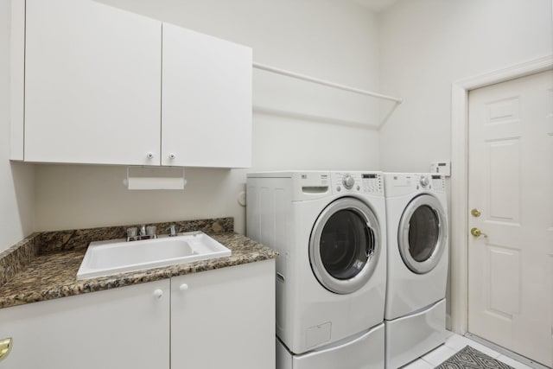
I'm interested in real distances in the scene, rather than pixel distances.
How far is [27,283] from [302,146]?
1948 millimetres

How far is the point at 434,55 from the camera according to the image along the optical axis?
230cm

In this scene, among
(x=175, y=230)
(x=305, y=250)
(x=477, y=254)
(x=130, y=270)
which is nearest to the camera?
(x=130, y=270)

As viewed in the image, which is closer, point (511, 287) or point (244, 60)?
point (244, 60)

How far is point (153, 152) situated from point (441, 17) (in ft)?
8.70

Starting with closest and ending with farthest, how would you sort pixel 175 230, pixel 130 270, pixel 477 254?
pixel 130 270 → pixel 175 230 → pixel 477 254

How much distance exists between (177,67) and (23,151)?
0.79 meters

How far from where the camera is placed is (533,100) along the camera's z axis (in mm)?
1777

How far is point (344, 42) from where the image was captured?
2582mm

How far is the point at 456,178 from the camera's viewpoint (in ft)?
6.87

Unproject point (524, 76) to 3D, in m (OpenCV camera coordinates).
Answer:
(1.78, -0.78, 1.82)

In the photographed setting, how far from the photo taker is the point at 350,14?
8.58 ft

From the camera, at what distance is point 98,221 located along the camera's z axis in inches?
61.1

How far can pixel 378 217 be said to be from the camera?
159 cm

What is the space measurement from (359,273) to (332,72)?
1.93m

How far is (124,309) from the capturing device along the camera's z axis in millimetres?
1019

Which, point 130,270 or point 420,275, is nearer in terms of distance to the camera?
point 130,270

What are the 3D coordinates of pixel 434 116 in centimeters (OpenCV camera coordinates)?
(143, -62, 229)

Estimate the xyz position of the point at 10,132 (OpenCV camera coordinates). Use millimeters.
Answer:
(-1116, -218, 1060)

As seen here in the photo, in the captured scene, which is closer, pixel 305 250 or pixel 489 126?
pixel 305 250

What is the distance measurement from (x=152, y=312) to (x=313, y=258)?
2.62ft

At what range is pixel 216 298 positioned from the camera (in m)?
1.20

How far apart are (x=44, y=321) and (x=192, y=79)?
1.23 m
